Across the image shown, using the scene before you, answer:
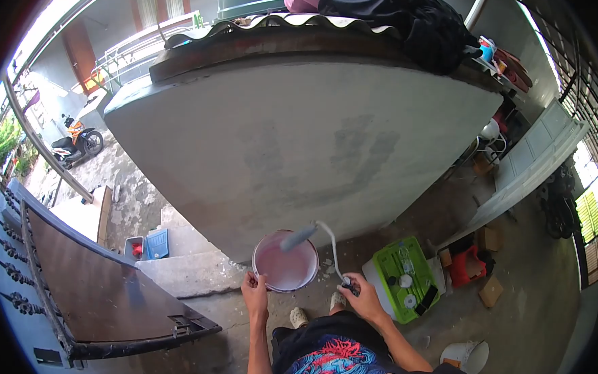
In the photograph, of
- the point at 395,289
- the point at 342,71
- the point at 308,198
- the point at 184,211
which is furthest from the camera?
the point at 395,289

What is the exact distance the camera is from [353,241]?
1569 mm

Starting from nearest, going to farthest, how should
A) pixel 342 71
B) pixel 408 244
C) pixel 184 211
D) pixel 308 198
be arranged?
pixel 342 71 → pixel 184 211 → pixel 308 198 → pixel 408 244

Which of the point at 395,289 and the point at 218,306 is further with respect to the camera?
the point at 218,306

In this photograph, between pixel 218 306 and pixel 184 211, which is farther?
pixel 218 306

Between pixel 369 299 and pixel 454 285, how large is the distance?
61.62 inches

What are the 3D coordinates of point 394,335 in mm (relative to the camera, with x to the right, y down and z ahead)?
(220, 344, 355)

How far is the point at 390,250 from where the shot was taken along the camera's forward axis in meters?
1.223

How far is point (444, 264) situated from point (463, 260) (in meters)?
0.194

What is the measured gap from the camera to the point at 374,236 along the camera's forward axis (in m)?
1.604

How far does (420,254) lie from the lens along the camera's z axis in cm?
119.7

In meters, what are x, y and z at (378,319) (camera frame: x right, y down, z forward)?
(0.184, 0.309, 0.393)

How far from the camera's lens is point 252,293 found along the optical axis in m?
0.428

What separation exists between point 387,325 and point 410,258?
945 millimetres

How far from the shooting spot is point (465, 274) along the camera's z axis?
119.5 cm

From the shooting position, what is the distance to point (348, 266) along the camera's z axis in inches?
57.88

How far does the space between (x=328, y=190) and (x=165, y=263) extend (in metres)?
1.373

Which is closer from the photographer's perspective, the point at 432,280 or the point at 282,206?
the point at 282,206

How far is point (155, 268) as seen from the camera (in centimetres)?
126.4

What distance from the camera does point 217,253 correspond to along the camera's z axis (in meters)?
1.406

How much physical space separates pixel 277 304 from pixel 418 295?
961 mm

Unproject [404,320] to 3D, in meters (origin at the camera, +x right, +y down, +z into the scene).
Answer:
(0.627, 0.794, 0.947)

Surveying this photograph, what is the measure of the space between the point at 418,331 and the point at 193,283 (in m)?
1.800
